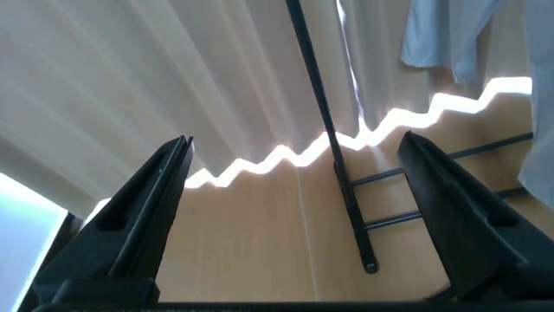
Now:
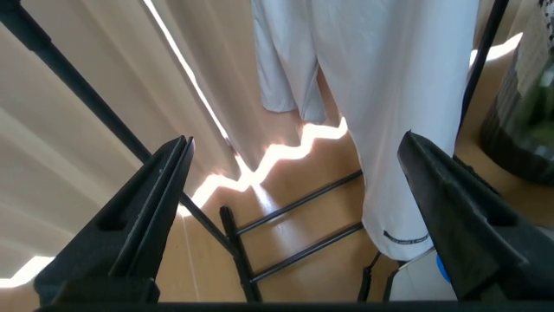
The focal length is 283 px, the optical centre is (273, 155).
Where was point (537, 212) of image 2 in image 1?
out of view
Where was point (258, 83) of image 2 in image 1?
[402, 34]
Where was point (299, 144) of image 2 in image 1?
[426, 111]
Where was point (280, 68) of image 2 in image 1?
[437, 13]
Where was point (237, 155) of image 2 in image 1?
[360, 111]
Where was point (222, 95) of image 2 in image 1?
[365, 42]
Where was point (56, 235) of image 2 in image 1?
[192, 159]
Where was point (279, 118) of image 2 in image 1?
[413, 77]
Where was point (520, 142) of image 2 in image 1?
out of view
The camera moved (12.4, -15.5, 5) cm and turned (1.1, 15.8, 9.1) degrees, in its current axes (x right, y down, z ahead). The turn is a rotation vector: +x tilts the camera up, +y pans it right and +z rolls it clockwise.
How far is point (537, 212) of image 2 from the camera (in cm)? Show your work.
Match in image 1: out of view, so can't triangulate
Depth ≈ 76.1 cm
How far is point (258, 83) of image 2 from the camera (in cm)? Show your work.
Match in image 1: (402, 34)
Lens distortion: small
Corrected for the turn = (402, 34) rotated by (-1.1, -15.8, -9.1) degrees = (298, 37)
Disparity in y = 37 - 83 = -46 px
Pixels from centre = 37 - 155 = -118 px
Depth = (focal length × move down - pixels from centre × move ahead) / disparity = (283 × (-15.5) - (-118) × 5) / (-46) = (-4386.5 - (-590)) / (-46) = -3796.5 / (-46) = 82.5 cm
